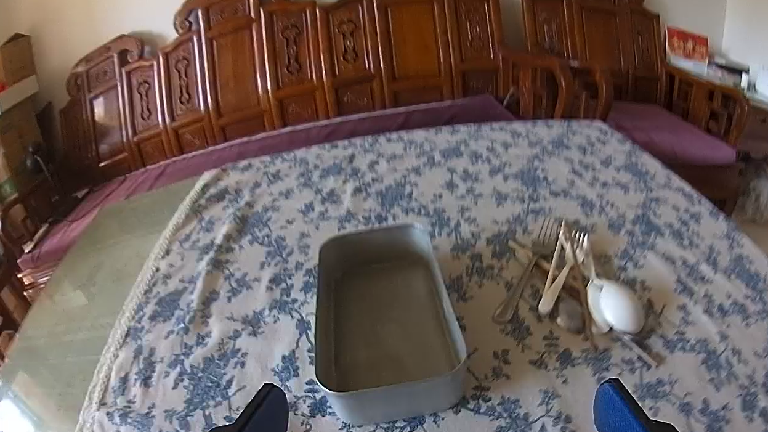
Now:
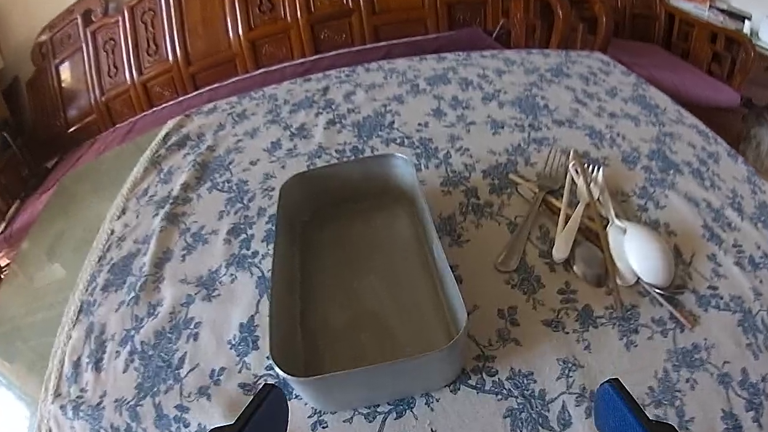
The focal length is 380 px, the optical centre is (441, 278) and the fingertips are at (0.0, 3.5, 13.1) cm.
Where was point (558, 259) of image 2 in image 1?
[543, 312]
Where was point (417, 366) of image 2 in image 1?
[426, 389]
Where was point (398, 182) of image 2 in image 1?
[415, 248]
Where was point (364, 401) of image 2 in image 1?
[384, 417]
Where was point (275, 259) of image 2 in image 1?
[316, 309]
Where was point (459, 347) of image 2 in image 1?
[461, 378]
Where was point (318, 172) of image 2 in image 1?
[349, 237]
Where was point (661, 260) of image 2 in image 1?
[633, 312]
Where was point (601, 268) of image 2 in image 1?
[580, 319]
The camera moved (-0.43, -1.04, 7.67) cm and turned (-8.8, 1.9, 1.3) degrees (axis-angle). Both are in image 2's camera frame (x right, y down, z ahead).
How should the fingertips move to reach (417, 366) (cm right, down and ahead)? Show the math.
In image 1: (426, 389)
Lens distortion: small
With the camera's turn undone = (426, 389) rotated by (8.8, -1.9, -1.3) degrees = (416, 328)
Parallax in y = 328 - 366 = -38 px
Pixels from centre = 328 - 278 = 50 px
Depth = (focal length × move down - pixels from centre × move ahead) / parallax = (380 × (-1.04) - 50 × 7.67) / (-38) = (-395.2 - 383.5) / (-38) = -778.7 / (-38) = 20.5 cm
Right of the camera ≈ -1.3 cm
Down from the camera ≈ 4.9 cm
Offset = (right, down, depth) - fingertips = (-1.3, 4.9, 20.5) - (0.0, 3.5, 13.1) = (-1.3, 1.4, 7.4) cm
Between the fingers? no
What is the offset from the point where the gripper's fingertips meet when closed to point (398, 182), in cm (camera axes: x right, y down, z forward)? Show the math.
In image 1: (415, 248)
Lens distortion: small
With the camera's turn undone = (415, 248) rotated by (8.8, -1.9, -1.3) degrees = (400, 189)
Parallax in y = 189 - 182 = 7 px, too small to triangulate
Depth by eye ≈ 35.2 cm
Right of the camera ≈ -4.1 cm
Down from the camera ≈ -9.2 cm
Offset = (right, down, depth) - fingertips = (-4.1, -9.2, 35.2) - (0.0, 3.5, 13.1) = (-4.1, -12.7, 22.1) cm
Between the fingers? no
